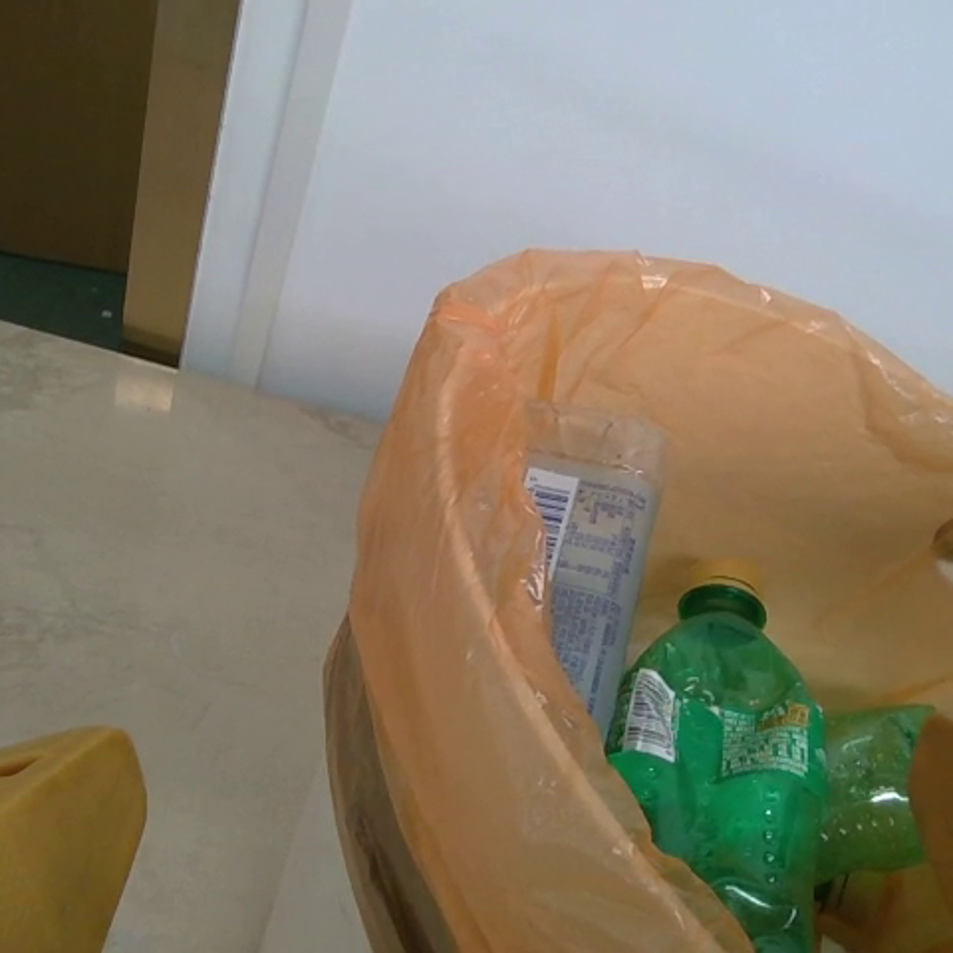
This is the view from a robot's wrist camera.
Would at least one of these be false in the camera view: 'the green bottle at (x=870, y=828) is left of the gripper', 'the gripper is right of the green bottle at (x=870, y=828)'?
yes
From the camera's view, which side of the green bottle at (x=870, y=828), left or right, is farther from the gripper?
right
